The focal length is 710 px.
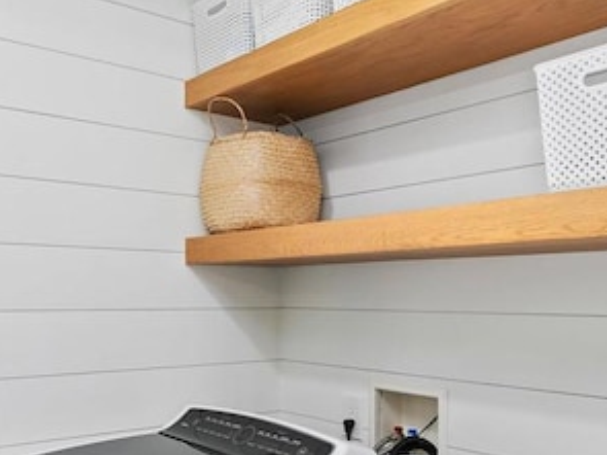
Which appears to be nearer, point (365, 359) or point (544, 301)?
point (544, 301)

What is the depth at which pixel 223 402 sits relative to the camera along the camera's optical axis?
85.1 inches

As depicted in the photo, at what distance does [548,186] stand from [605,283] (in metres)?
0.26

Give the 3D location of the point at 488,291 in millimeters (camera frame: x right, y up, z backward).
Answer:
(451, -161, -1763)

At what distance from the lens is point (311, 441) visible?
154cm

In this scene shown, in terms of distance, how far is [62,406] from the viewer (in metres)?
1.83

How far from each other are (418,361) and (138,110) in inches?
42.0

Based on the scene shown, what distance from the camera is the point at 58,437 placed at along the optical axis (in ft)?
5.95

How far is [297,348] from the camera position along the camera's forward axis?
2.27 m

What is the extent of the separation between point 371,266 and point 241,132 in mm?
543

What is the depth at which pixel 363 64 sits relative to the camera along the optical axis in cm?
180

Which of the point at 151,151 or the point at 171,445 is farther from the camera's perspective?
the point at 151,151

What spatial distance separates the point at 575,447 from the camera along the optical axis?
1.56 meters

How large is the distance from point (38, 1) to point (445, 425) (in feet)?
5.05

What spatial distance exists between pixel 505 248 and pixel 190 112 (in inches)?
43.7

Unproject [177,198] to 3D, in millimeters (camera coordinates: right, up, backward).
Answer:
(-382, 83, -2142)

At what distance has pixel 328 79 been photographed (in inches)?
75.4

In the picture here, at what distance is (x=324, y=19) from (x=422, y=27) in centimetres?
26

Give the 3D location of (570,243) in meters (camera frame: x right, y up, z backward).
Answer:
(0.50, -0.04, -1.38)

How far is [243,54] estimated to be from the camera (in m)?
2.02

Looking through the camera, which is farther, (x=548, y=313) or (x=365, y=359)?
(x=365, y=359)
